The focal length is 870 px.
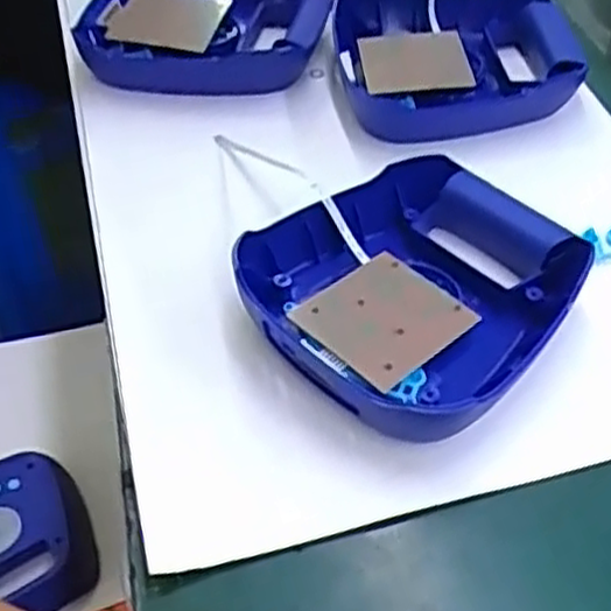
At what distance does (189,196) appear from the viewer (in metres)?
0.74

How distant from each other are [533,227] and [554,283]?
41 millimetres

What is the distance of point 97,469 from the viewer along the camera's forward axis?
1.17m

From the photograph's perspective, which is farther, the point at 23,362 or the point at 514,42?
the point at 23,362

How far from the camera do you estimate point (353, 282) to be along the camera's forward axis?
49.6cm

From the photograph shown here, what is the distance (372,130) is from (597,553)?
0.36 metres

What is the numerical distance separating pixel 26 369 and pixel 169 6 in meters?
0.53

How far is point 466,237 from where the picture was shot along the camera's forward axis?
536 mm

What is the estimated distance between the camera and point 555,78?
24.32 inches

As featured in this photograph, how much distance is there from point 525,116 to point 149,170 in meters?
0.32

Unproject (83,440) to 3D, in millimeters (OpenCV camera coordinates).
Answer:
(-284, 173, 1146)

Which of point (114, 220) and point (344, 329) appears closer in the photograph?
point (344, 329)

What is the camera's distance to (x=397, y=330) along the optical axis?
1.556 ft

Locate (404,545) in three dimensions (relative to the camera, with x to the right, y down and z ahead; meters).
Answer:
(0.047, 0.115, 0.412)

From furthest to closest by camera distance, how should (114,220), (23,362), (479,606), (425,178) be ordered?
(23,362)
(114,220)
(425,178)
(479,606)

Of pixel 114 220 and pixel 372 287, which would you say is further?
pixel 114 220

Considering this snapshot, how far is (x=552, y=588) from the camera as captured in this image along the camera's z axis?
392mm

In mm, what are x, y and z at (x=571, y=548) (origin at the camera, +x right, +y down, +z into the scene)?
(128, 117, 405)

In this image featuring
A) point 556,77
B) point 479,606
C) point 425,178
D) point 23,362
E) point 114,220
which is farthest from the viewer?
point 23,362

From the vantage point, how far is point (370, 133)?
25.58 inches

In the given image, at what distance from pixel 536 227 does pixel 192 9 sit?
1.206 feet

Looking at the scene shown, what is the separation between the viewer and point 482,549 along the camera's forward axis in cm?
40.7

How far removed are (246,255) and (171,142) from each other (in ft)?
0.82
